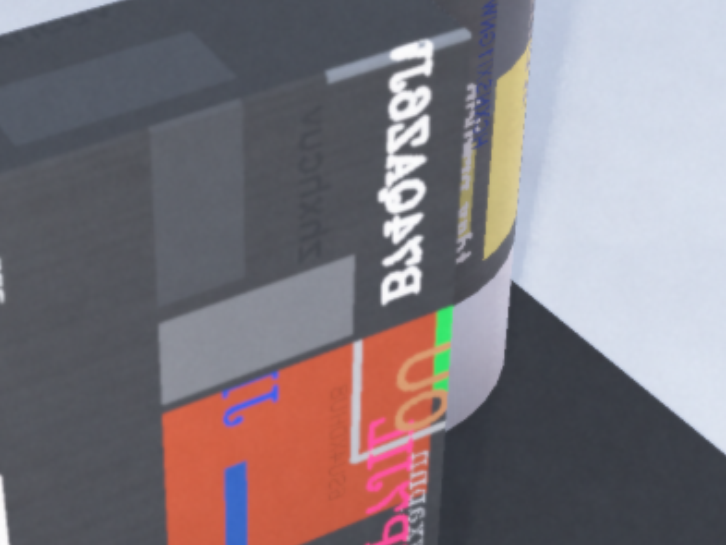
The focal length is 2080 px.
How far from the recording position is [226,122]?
1.029ft

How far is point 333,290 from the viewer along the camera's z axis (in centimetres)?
34.7

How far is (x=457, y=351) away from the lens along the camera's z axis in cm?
50.2

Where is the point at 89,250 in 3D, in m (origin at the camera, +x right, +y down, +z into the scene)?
(-0.041, -0.003, 0.313)

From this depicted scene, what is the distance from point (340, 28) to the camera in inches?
12.97

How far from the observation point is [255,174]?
323 millimetres

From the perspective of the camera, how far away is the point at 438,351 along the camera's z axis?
0.37 m

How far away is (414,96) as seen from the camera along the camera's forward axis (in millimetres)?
332

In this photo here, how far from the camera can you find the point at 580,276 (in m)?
0.57

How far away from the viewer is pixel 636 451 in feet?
1.68
